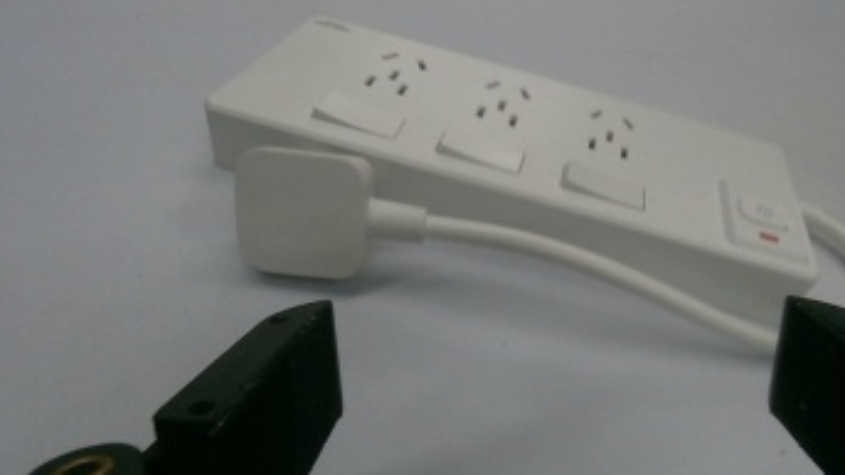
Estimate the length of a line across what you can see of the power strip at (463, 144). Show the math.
Real size ≈ 20.9 cm
Edge pixels: (235, 79), (810, 245)
Size in pixels = √((810 − 235)² + (245 − 79)²) = 598 px
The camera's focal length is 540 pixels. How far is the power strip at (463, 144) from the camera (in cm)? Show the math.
Depth = focal length × real size ÷ size in pixels = 540 × 20.9 ÷ 598 = 18.9 cm
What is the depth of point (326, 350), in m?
0.091
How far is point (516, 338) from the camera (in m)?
0.167
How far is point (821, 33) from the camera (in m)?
0.436
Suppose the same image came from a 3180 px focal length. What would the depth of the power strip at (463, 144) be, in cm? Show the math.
Depth = focal length × real size ÷ size in pixels = 3180 × 20.9 ÷ 598 = 111.1 cm
